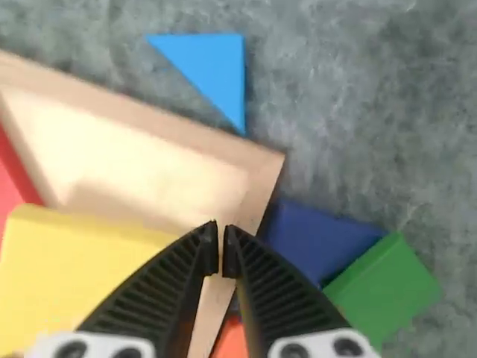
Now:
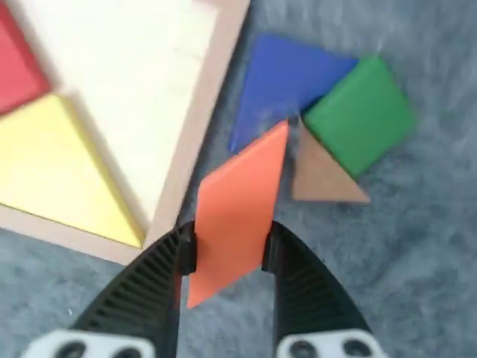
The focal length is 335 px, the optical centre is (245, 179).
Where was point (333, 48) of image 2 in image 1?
[357, 214]
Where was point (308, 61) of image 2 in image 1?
[332, 235]
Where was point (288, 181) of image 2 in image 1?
hidden
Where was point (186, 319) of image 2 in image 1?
out of view
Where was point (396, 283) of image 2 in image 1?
out of view
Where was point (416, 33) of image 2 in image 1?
[443, 202]
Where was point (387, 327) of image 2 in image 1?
out of view
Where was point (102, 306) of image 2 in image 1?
on the gripper
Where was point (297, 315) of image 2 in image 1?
on the gripper
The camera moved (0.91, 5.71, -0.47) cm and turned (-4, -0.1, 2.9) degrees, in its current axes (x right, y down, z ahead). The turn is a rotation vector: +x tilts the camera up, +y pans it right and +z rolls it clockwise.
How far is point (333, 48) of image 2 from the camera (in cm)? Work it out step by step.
Match in image 1: (357, 214)
Lens distortion: small
Corrected for the turn = (357, 214) rotated by (4, 0.1, -2.9) degrees = (358, 185)
Parallax in y = 185 − 48 = 137 px
Pixels from centre = 185 − 179 = 6 px
Depth = (focal length × move down − pixels from centre × move ahead) / parallax = (335 × 5.71 − 6 × (-0.47)) / 137 = (1912.85 − (-2.82)) / 137 = 1915.67 / 137 = 14.0 cm
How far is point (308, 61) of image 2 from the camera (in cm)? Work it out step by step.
Match in image 1: (332, 235)
Lens distortion: small
Corrected for the turn = (332, 235) rotated by (4, 0.1, -2.9) degrees = (334, 207)
Parallax in y = 207 − 61 = 146 px
Pixels from centre = 207 − 179 = 28 px
Depth = (focal length × move down − pixels from centre × move ahead) / parallax = (335 × 5.71 − 28 × (-0.47)) / 146 = (1912.85 − (-13.16)) / 146 = 1926.01 / 146 = 13.2 cm
